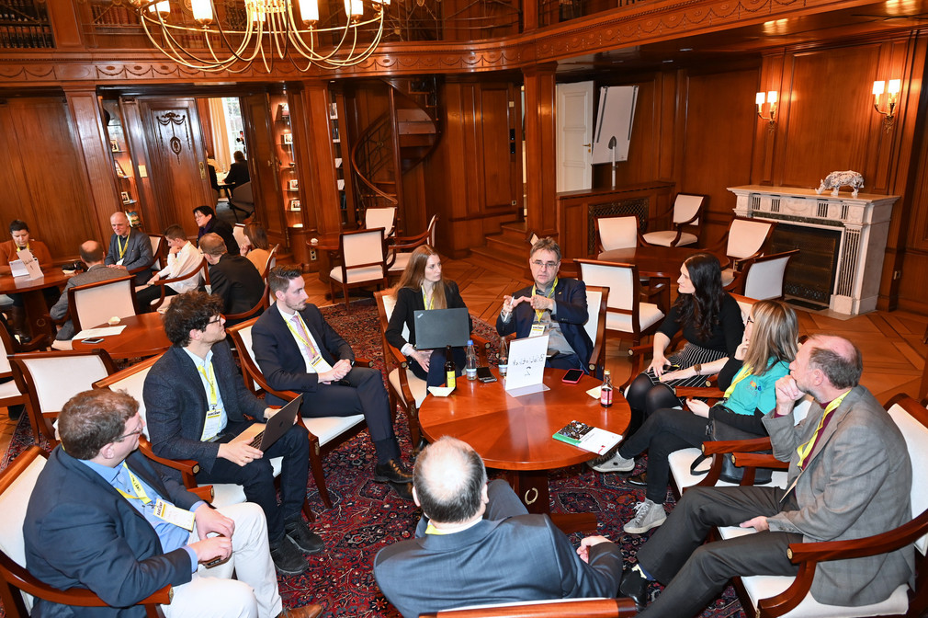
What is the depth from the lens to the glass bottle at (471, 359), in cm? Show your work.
Edge pixels: (471, 340), (471, 380)
Actual size across the view: about 22.8 cm
Apparent size = 380 - 340 = 40 px
Focal length: about 590 px
Depth = focal length * actual size / apparent size = 590 * 22.8 / 40 = 336.3 cm
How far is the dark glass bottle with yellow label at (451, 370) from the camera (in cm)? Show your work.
Edge pixels: (448, 345), (451, 389)
Actual size across the view: about 24.0 cm
Apparent size = sqrt((451 - 448)^2 + (389 - 345)^2) = 44 px
Depth = focal length * actual size / apparent size = 590 * 24.0 / 44 = 321.8 cm
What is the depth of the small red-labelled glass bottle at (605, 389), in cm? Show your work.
Edge pixels: (608, 370), (605, 407)
Actual size across the view: about 18.3 cm
Apparent size = sqrt((608 - 605)^2 + (407 - 370)^2) = 37 px
Depth = focal length * actual size / apparent size = 590 * 18.3 / 37 = 291.8 cm
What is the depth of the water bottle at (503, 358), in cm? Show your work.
Edge pixels: (503, 336), (502, 376)
Actual size across the view: about 23.9 cm
Apparent size = sqrt((503 - 502)^2 + (376 - 336)^2) = 40 px
Depth = focal length * actual size / apparent size = 590 * 23.9 / 40 = 352.5 cm
